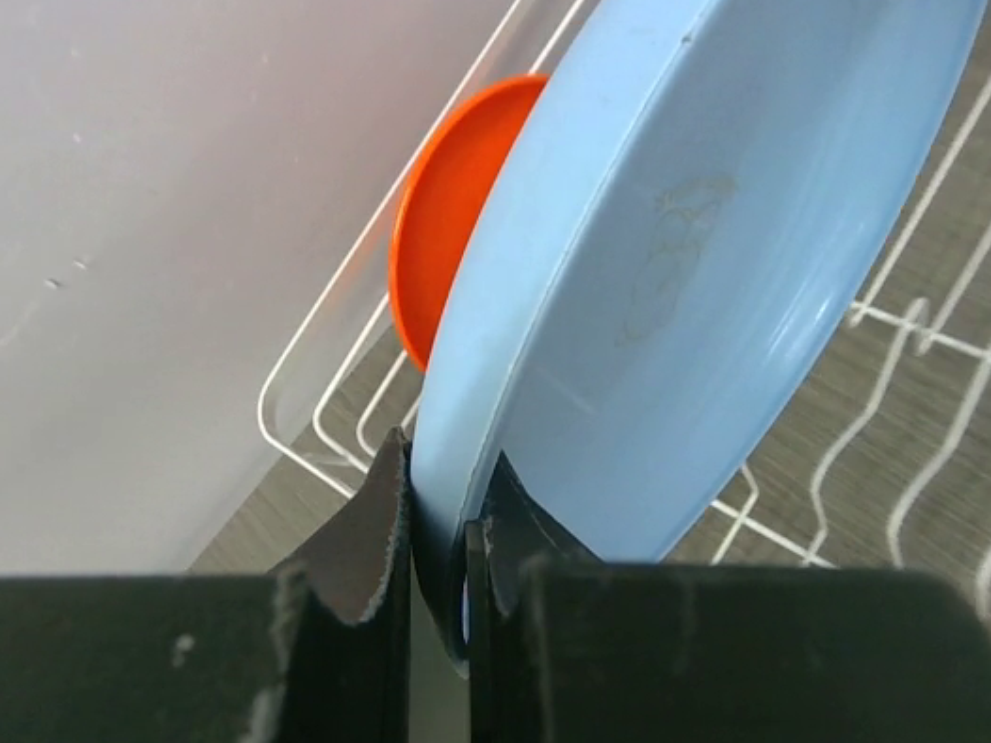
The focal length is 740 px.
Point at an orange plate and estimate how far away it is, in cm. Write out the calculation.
Position in the image: (454, 225)
Edges: (394, 325), (495, 83)
Apparent size = sqrt((495 - 394)**2 + (325 - 83)**2) = 262 px
Real size ~ 10.7 cm
Depth = focal length * real size / apparent size = 740 * 10.7 / 262 = 30.2 cm
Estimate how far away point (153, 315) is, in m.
0.352
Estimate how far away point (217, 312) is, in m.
0.378
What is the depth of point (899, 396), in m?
0.331
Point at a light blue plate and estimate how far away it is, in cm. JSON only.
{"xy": [709, 264], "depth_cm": 20.1}
